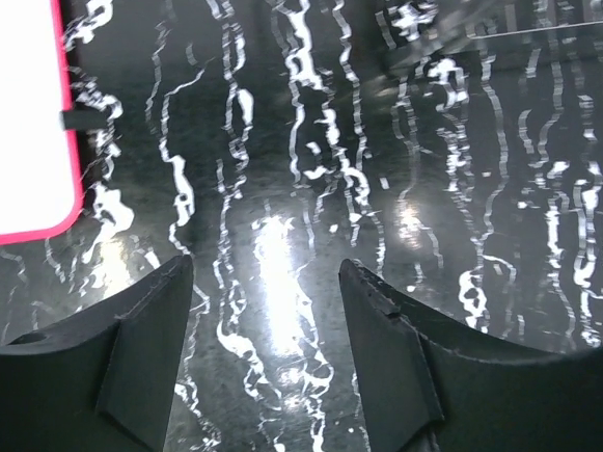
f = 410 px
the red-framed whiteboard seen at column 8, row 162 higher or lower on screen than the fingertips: Higher
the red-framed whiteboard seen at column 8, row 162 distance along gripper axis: 4 inches
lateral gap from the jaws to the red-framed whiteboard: Left 6 inches
